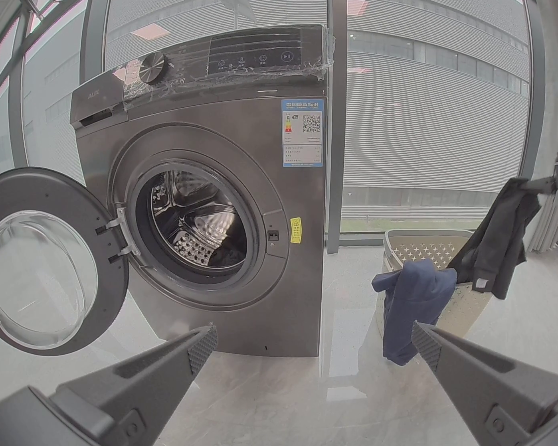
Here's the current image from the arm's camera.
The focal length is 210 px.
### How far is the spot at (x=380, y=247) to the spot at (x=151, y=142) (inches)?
47.3 inches.

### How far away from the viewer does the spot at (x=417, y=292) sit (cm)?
38.9 centimetres.

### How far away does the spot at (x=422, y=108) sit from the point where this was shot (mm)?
874 millimetres.

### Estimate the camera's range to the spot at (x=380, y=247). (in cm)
114.8 centimetres.

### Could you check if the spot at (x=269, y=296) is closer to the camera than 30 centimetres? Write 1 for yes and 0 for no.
0

